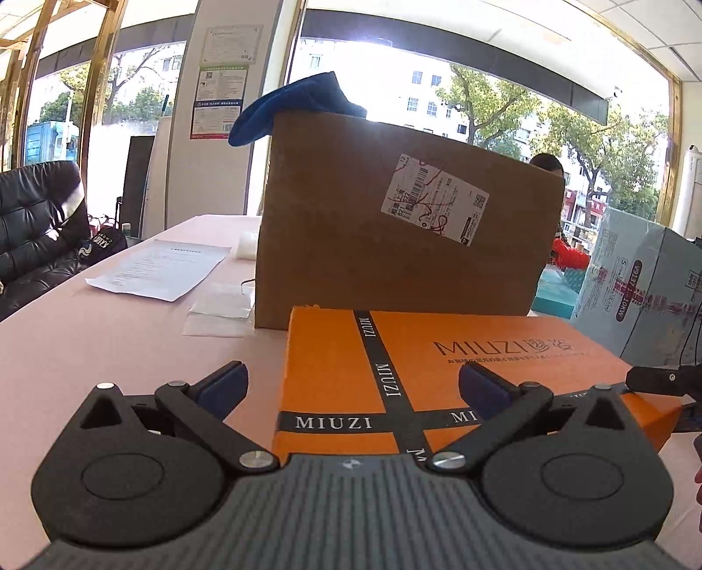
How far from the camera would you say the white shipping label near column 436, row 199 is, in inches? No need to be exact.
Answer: 16in.
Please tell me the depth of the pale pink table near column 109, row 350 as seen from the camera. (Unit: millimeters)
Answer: 325mm.
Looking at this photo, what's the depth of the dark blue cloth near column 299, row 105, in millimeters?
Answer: 335mm.
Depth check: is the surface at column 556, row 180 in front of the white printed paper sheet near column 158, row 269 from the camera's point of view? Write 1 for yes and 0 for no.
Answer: 1
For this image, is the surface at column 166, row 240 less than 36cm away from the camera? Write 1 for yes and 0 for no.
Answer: 0
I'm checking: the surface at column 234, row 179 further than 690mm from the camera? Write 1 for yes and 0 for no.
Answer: 1
